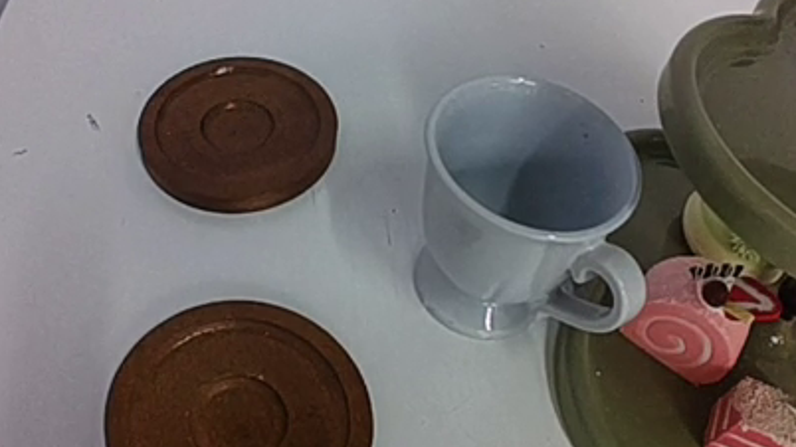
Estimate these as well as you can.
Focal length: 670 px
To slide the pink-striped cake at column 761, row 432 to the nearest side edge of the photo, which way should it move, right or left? Right.
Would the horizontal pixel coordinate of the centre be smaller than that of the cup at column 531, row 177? Yes.
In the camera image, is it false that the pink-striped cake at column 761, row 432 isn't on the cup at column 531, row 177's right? Yes.
